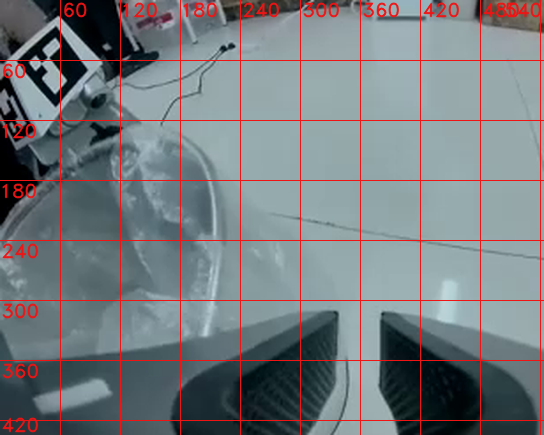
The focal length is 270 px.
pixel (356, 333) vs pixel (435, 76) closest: pixel (356, 333)
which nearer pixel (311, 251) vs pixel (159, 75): pixel (311, 251)
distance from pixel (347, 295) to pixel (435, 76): 677 mm
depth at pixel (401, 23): 936 mm
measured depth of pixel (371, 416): 274 mm
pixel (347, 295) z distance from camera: 375 mm
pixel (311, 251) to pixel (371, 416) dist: 254 mm
